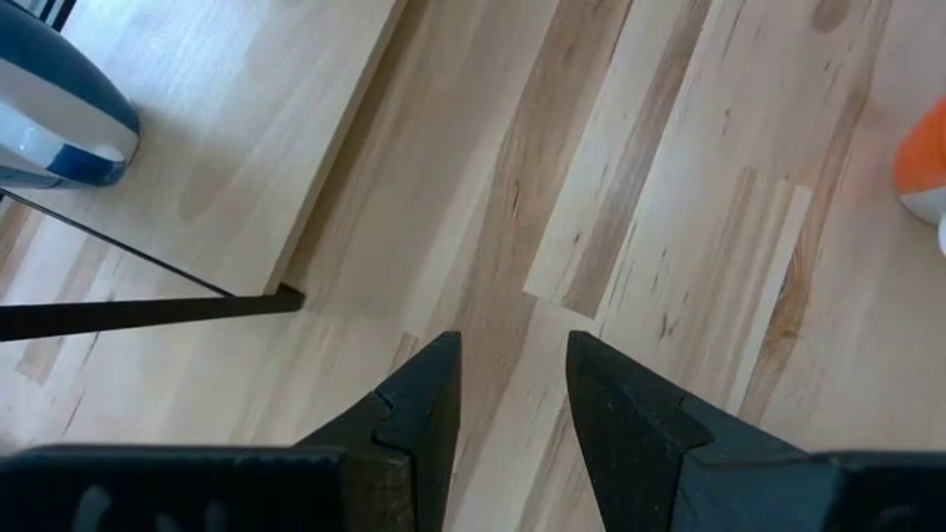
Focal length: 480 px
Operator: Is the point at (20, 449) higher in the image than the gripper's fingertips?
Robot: no
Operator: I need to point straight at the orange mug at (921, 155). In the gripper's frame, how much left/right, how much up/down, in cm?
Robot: right by 20.8, then up by 2.9
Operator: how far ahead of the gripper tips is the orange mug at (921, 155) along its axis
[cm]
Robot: 14.2
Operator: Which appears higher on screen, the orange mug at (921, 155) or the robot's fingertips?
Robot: the orange mug at (921, 155)
